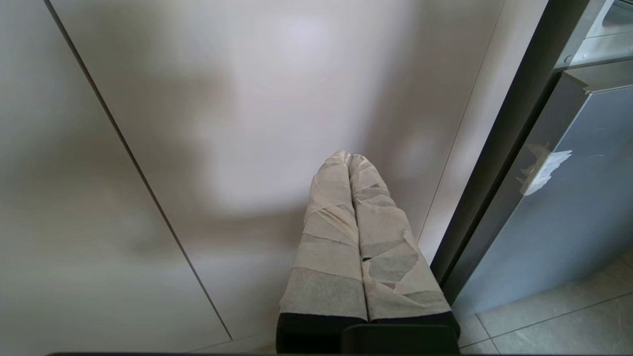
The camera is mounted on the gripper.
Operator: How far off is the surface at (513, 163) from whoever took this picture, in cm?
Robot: Estimated at 54.2 centimeters.
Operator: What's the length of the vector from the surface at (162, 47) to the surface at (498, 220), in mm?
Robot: Approximately 591 millimeters.
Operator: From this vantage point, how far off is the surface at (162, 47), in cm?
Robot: About 29.5 centimeters.
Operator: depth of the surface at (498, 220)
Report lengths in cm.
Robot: 59.7 centimeters, roughly.
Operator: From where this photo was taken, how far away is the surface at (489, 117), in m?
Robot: Around 0.502 meters.
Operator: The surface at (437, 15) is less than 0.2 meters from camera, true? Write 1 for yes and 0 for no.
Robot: 0
